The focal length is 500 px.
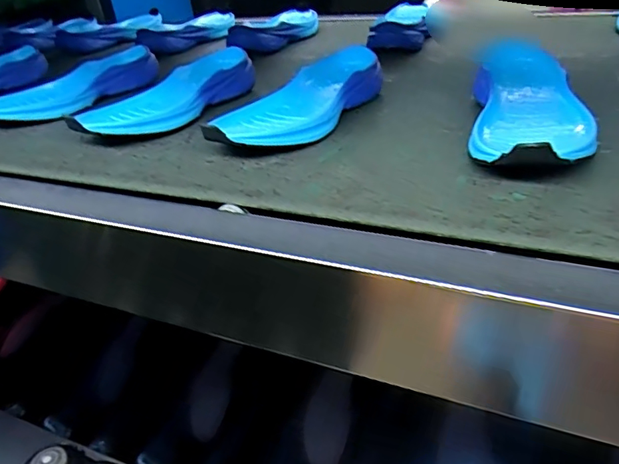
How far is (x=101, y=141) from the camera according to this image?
1.795 ft

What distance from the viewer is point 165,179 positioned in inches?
17.86

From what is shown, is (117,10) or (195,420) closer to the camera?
(195,420)

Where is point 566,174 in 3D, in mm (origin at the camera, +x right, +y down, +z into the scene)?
(202, -45, 391)

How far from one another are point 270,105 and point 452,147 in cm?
20.1

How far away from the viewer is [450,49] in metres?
0.721

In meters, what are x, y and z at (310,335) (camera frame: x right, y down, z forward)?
(0.001, 0.163, 0.792)

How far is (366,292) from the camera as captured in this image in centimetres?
78.9

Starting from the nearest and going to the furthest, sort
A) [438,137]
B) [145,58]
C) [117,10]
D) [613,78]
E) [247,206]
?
[247,206]
[438,137]
[613,78]
[145,58]
[117,10]

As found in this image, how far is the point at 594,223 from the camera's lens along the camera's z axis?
12.93 inches

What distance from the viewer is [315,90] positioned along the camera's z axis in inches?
22.44

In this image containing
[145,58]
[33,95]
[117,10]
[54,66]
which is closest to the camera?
[33,95]

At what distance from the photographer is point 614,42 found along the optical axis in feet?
2.274

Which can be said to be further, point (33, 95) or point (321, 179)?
point (33, 95)

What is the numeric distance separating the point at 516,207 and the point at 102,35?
0.930 meters

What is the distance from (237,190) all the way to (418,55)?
16.67 inches

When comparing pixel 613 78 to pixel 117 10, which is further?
pixel 117 10

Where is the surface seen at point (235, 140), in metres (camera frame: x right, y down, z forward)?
(-0.067, -0.082, 0.449)

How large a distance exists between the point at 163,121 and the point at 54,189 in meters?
0.147

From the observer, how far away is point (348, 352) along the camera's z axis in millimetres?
793

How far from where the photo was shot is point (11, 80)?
77.1cm

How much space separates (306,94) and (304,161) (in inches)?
5.35

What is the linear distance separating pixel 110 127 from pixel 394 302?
479 mm
